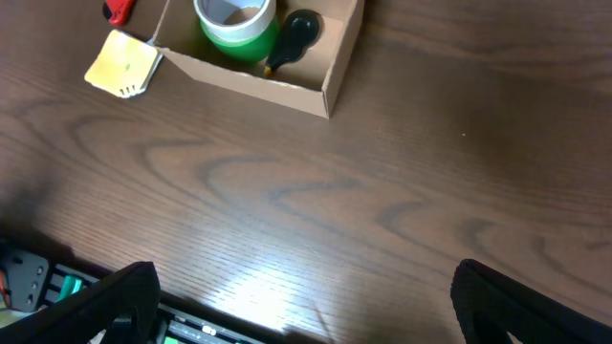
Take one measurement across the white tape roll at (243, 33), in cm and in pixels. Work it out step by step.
Physical size ≈ 6.9 cm
Edges: (203, 21), (270, 21)
Apparent size = 270 - 203 = 67 px
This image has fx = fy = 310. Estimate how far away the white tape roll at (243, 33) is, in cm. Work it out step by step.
Distance = focal length * physical size / apparent size = 310 * 6.9 / 67 = 31.9 cm
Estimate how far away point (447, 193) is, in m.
0.360
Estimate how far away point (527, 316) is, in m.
0.063
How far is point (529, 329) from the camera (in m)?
0.063
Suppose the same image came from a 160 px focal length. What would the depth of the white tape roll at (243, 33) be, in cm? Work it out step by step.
Distance = focal length * physical size / apparent size = 160 * 6.9 / 67 = 16.5 cm
